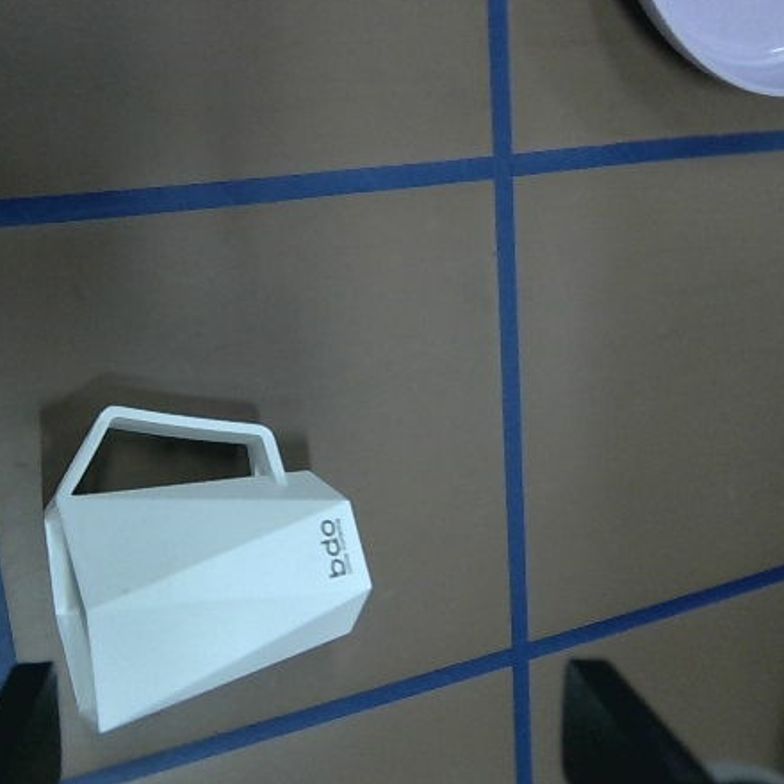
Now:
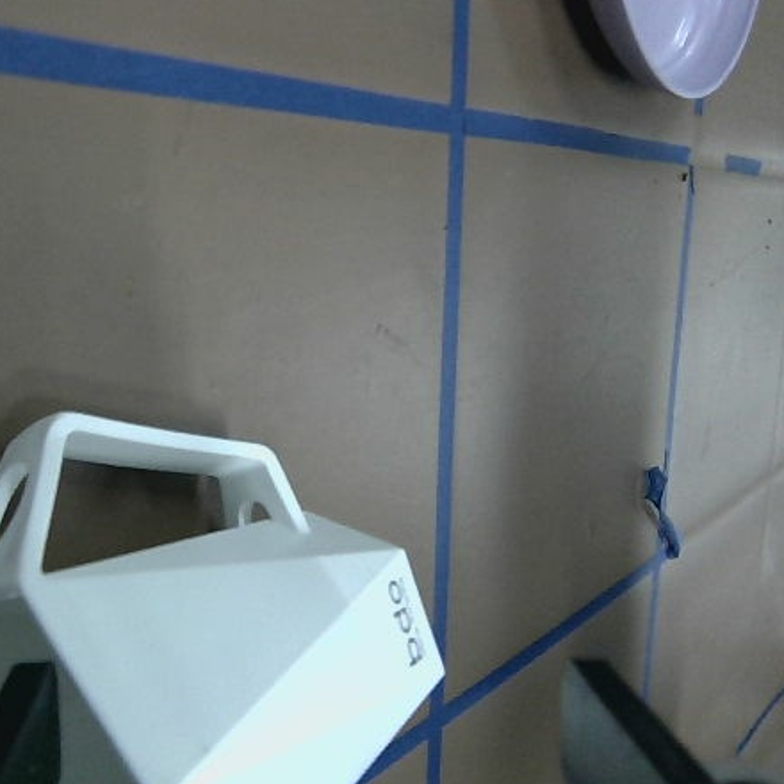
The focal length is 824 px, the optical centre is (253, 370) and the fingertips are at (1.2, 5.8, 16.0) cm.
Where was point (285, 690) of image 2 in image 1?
[199, 572]
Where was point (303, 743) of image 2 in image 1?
[212, 604]
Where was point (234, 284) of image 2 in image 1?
[277, 321]
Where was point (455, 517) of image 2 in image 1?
[528, 488]
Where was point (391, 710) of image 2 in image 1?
[308, 604]
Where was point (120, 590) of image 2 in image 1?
[113, 506]
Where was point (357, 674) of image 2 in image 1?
[269, 574]
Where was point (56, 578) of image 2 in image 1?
[79, 498]
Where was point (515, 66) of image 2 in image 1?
[575, 106]
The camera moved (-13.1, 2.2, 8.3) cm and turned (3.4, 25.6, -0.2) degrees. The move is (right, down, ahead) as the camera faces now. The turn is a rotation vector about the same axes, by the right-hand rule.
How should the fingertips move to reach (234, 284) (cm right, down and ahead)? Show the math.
Match in image 1: (277, 321)
Lens distortion: small
Corrected for the turn = (277, 321) rotated by (-3.4, -25.6, 0.2) degrees = (-112, 368)
Parallax in x = -112 - 234 = -346 px
Pixels from centre = -112 - 253 = -365 px
Depth = (focal length · move right - pixels from centre · move ahead) / parallax = (824 · (-13.1) - (-365) · 8.3) / (-346) = (-10794.4 - (-3029.5)) / (-346) = -7764.9 / (-346) = 22.4 cm
Right of the camera = (x - centre x) · depth / focal length = (234 - 253) · 22.4 / 824 = -0.5 cm
Down from the camera = (y - centre y) · depth / focal length = (284 - 370) · 22.4 / 824 = -2.3 cm
From the fingertips = (right, down, depth) - fingertips = (-0.5, -2.3, 22.4) - (1.2, 5.8, 16.0) = (-1.7, -8.1, 6.4) cm
Would the fingertips close on that exact spot? no
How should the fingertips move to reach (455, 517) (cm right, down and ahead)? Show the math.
Match in image 1: (528, 488)
Lens distortion: small
Corrected for the turn = (528, 488) rotated by (-3.4, -25.6, 0.2) degrees = (150, 533)
Parallax in x = 150 - 455 = -305 px
Pixels from centre = 150 - 253 = -103 px
Depth = (focal length · move right - pixels from centre · move ahead) / parallax = (824 · (-13.1) - (-103) · 8.3) / (-305) = (-10794.4 - (-854.9)) / (-305) = -9939.5 / (-305) = 32.6 cm
Right of the camera = (x - centre x) · depth / focal length = (455 - 253) · 32.6 / 824 = 8.0 cm
Down from the camera = (y - centre y) · depth / focal length = (517 - 370) · 32.6 / 824 = 5.8 cm
From the fingertips = (right, down, depth) - fingertips = (8.0, 5.8, 32.6) - (1.2, 5.8, 16.0) = (6.8, 0.0, 16.6) cm
Would the fingertips close on that exact spot? no
